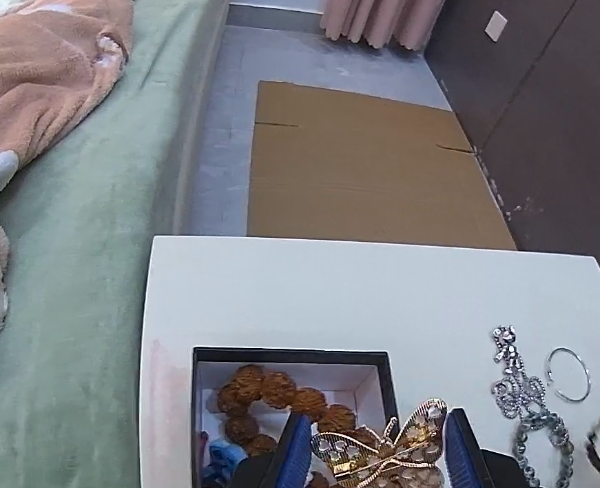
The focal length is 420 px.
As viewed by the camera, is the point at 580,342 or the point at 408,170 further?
the point at 408,170

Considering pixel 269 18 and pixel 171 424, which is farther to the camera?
pixel 269 18

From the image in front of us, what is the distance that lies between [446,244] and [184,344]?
2.774 ft

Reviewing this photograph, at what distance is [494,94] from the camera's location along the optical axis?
1.16m

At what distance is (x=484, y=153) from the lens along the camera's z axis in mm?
1213

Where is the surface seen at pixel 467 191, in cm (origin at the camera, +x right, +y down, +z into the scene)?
(46.8, -16.1, 113.6)

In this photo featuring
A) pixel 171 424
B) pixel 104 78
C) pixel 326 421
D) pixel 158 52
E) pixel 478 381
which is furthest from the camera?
pixel 158 52

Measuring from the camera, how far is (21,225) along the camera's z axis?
1.001ft

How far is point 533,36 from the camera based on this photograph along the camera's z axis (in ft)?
3.19

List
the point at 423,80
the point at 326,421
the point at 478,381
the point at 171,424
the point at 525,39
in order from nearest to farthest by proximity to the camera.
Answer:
the point at 326,421 < the point at 171,424 < the point at 478,381 < the point at 525,39 < the point at 423,80

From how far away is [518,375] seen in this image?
28.8cm

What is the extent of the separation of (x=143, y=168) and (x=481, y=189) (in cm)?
103.0

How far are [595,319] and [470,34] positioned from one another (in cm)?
131.4

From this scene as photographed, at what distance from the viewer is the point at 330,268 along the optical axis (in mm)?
324

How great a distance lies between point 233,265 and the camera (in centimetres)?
31.0

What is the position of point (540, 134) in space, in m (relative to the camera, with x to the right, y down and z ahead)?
(0.605, -0.312, 0.954)

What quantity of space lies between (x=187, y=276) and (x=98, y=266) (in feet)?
0.24

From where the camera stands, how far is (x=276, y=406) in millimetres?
202

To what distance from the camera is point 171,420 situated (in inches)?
9.18

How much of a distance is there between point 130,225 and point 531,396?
1.147ft

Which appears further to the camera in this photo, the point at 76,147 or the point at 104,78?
the point at 104,78

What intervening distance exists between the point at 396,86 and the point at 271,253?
1.33 metres

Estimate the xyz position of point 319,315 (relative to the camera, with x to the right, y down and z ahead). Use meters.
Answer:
(0.013, 0.050, 0.297)
